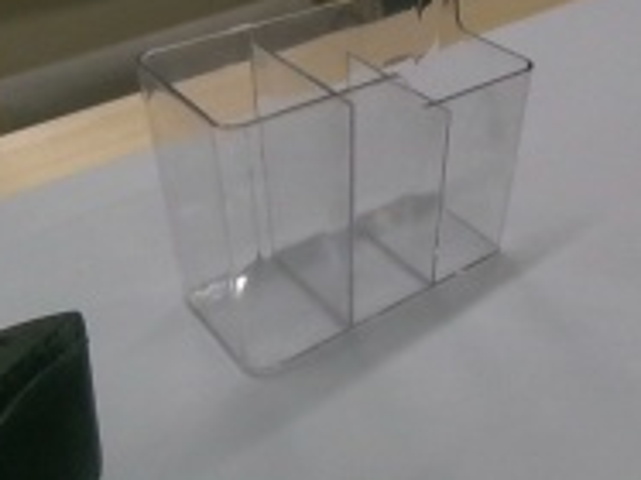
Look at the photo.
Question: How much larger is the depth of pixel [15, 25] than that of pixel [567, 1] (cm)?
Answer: 83 cm

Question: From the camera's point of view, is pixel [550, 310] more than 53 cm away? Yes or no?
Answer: No

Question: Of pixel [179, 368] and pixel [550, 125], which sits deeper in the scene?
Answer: Pixel [550, 125]

